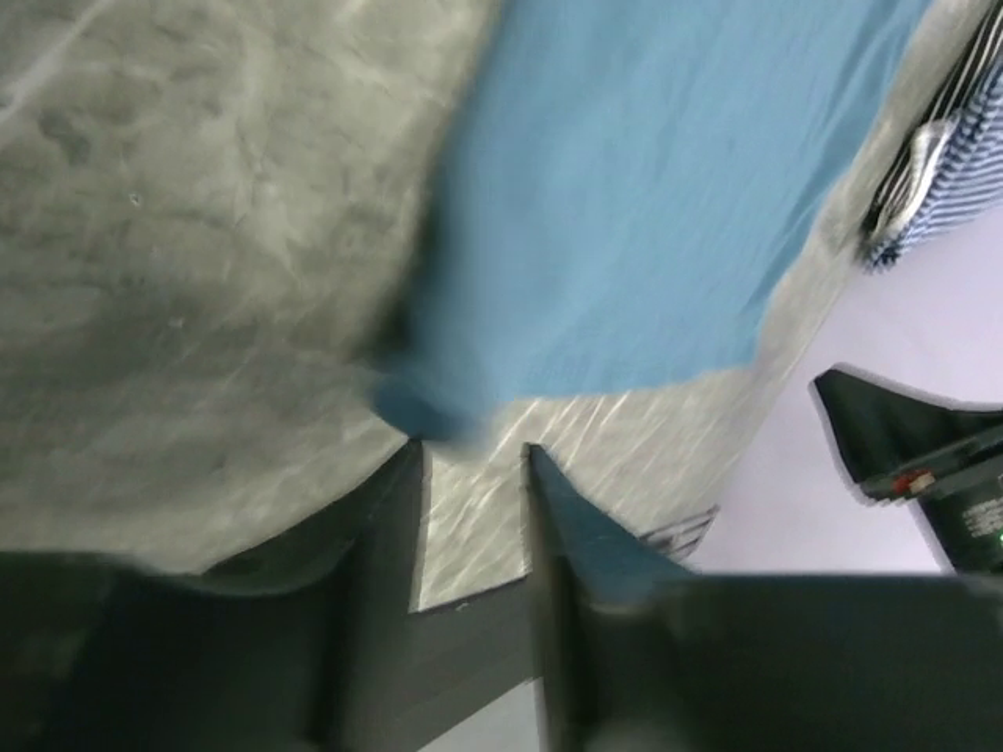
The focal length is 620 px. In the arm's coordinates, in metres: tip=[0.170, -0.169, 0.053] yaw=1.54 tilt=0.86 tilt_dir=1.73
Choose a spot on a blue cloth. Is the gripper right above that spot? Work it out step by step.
Blue cloth: at (646, 152)
Going straight down, the gripper lands at: (356, 368)
Error right in the image: about 0.136 m
Error up in the image: about 0.022 m
Image right, in the arm's axes = (cos(yaw), sin(yaw)) = (cos(1.54), sin(1.54)) = (0.031, 1.000)
Image up, in the arm's axes = (-sin(yaw), cos(yaw)) = (-1.000, 0.031)
Move = error right * image right + error up * image up = 0.136 * (0.031, 1.000) + 0.022 * (-1.000, 0.031) = (-0.018, 0.137) m
Goal = tip + move = (0.170, -0.169) + (-0.018, 0.137) = (0.152, -0.032) m
Distance to move = sqrt((-0.018)^2 + 0.137^2) = 0.138 m
Lined up (within 0.02 m)? 0.138 >= 0.02, so no
